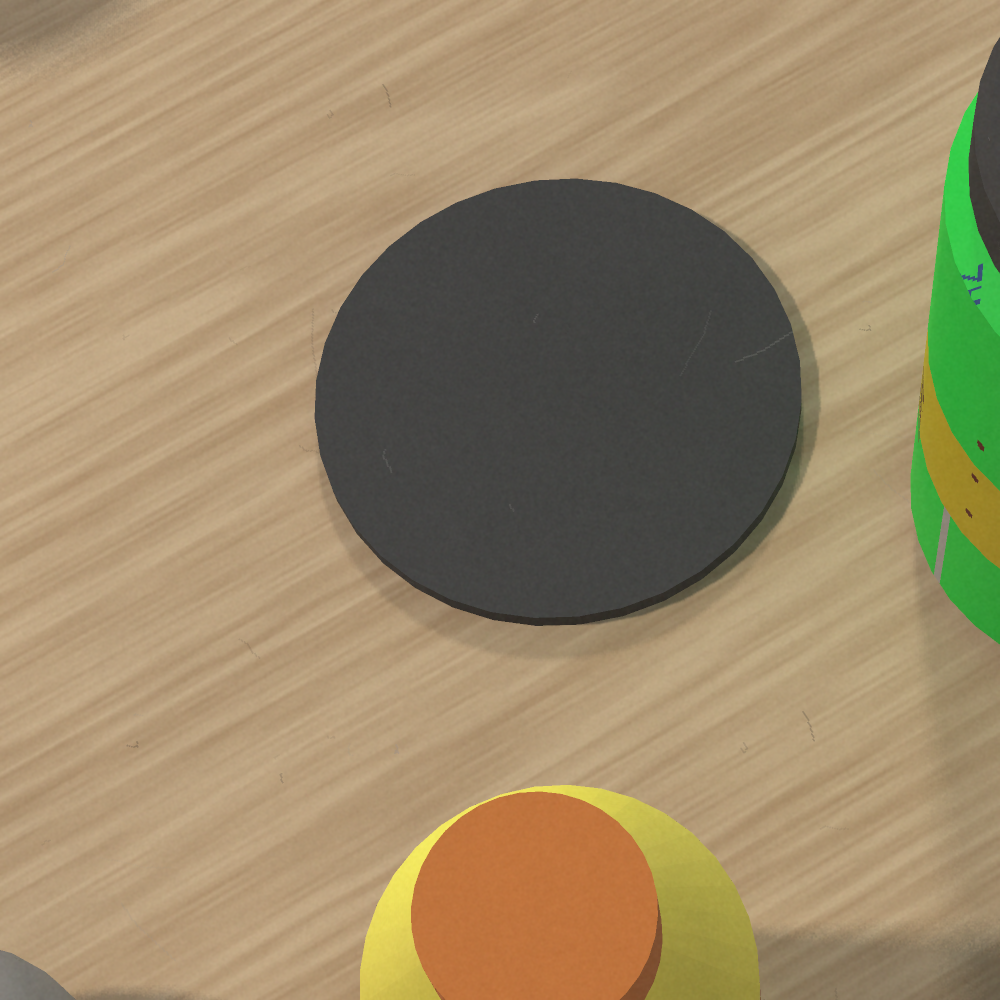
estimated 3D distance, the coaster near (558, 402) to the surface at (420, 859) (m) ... 0.137
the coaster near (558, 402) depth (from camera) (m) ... 0.453
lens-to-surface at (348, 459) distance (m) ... 0.452
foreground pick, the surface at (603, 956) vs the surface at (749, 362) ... surface at (603, 956)
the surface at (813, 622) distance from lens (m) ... 0.435
